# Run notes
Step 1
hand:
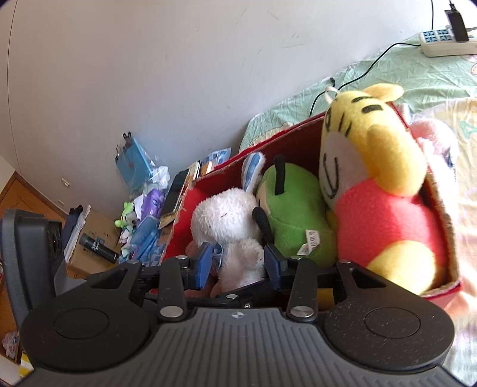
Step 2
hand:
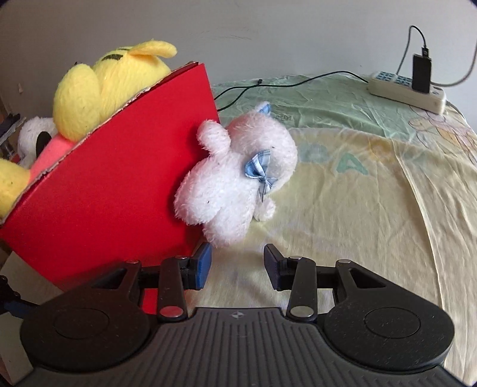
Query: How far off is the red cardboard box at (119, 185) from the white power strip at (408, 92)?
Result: 17.4 in
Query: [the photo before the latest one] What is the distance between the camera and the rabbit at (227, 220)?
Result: 7.5 in
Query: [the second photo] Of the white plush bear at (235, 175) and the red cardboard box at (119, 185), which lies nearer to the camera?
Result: The red cardboard box
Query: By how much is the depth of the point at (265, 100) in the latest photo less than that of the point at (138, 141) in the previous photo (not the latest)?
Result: 17.9 in
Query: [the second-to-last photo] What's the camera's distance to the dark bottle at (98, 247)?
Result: 33.2 in
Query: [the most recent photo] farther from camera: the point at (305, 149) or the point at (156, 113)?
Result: The point at (305, 149)
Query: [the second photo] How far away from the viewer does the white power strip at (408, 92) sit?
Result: 11.0 in
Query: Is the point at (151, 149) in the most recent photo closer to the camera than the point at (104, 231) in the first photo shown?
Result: Yes
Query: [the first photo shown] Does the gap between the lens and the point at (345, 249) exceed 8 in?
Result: No
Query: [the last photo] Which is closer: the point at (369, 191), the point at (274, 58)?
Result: The point at (369, 191)
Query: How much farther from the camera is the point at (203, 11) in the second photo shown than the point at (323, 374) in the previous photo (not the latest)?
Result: 15.7 in
